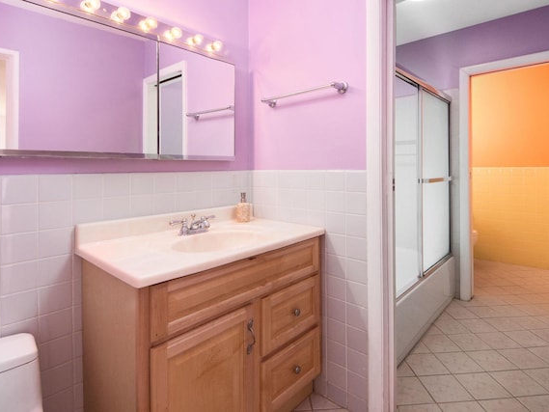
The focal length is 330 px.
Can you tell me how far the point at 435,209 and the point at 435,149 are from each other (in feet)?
1.64

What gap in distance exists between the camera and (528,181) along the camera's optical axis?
3.78 m

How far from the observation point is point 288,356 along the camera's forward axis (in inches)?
57.5

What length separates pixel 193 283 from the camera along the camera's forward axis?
1064mm

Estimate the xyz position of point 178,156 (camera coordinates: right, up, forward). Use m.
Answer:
(-0.47, 0.24, 1.61)

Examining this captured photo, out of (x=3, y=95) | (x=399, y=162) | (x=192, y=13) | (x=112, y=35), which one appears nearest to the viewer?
(x=3, y=95)

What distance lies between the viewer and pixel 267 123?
189cm

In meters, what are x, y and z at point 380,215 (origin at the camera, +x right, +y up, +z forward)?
(0.47, -0.04, 1.48)

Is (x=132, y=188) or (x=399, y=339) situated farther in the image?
(x=399, y=339)

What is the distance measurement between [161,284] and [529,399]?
6.17 ft

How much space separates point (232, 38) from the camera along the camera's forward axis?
1875 mm

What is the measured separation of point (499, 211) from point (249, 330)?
12.7 ft

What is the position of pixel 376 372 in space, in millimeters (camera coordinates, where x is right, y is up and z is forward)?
(466, -762, 1523)

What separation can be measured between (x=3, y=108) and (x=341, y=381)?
1820mm

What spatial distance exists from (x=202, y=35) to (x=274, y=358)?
63.4 inches

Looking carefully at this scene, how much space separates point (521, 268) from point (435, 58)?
2.51 meters

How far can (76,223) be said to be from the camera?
130cm

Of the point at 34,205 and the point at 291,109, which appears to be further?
the point at 291,109

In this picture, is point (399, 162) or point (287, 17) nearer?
point (287, 17)

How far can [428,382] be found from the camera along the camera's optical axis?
5.95 ft

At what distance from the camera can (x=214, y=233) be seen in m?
1.62

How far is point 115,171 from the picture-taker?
142 cm

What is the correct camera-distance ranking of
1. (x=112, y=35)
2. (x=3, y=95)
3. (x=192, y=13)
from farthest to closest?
(x=192, y=13) → (x=112, y=35) → (x=3, y=95)
